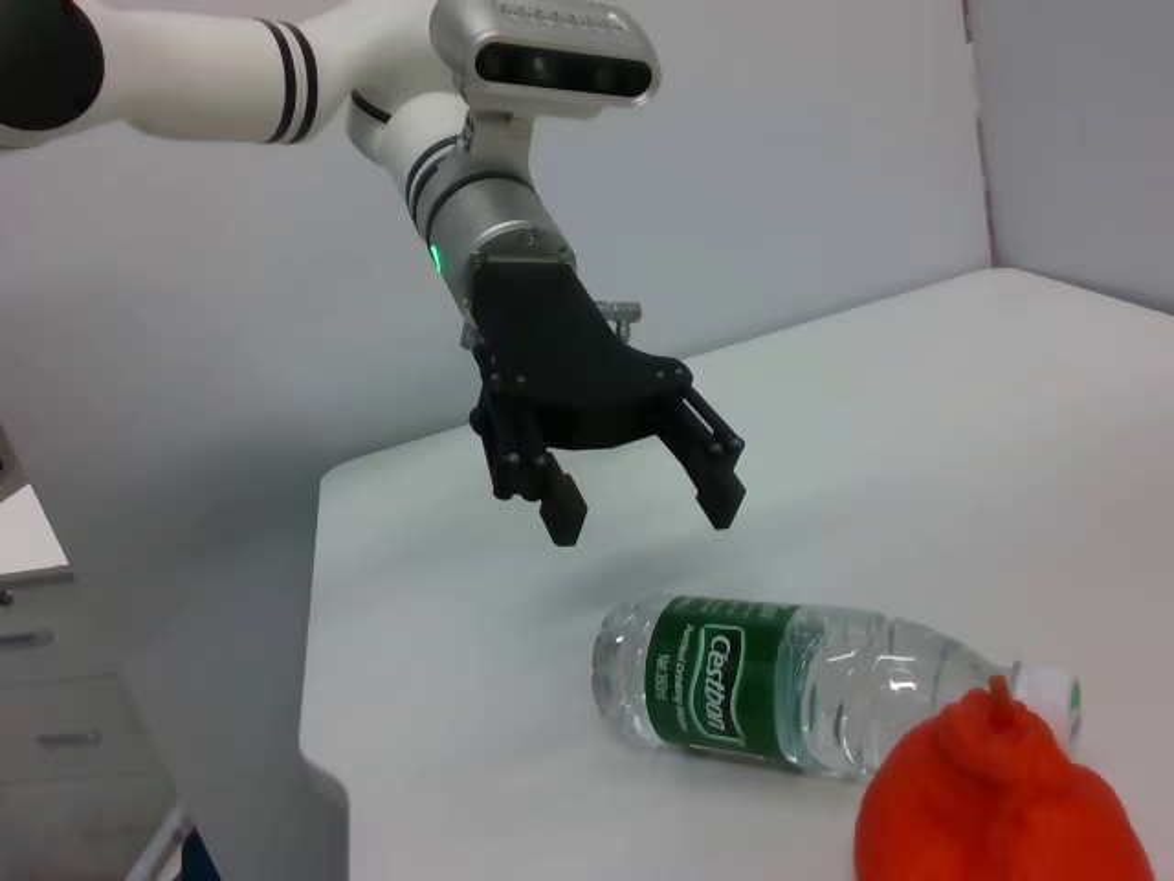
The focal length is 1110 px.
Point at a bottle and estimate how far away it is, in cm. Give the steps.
Location: (813, 689)
Edges: (825, 775), (846, 610)
Apparent size = sqrt((846 - 825)**2 + (775 - 610)**2) = 166 px
True size ~ 6.1 cm
Distance = focal length * true size / apparent size = 1110 * 6.1 / 166 = 40.8 cm
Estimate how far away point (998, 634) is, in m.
0.477
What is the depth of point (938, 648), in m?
0.402
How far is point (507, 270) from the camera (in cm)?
46.7
